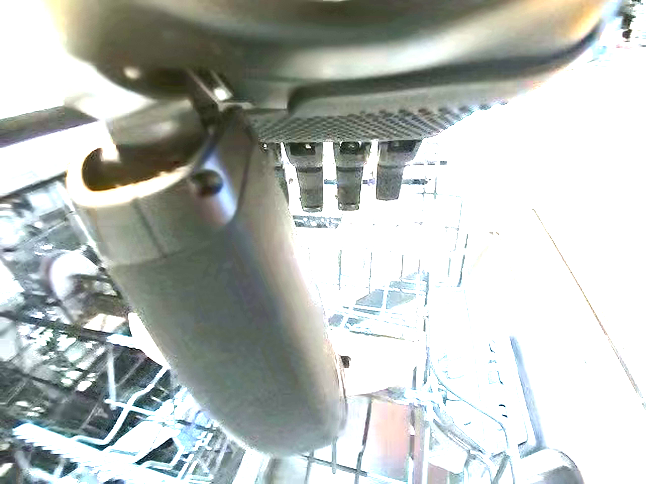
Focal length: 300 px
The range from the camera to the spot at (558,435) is 24 centimetres.
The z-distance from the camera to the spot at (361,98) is 6 centimetres.
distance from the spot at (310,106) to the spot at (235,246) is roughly 3 centimetres
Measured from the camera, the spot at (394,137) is 9 centimetres away.
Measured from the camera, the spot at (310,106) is 6 centimetres away.
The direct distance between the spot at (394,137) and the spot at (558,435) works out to 29 centimetres.
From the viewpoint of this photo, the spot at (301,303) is 7 centimetres away.
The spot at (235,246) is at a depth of 6 centimetres.
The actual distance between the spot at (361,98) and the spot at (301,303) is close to 5 centimetres.
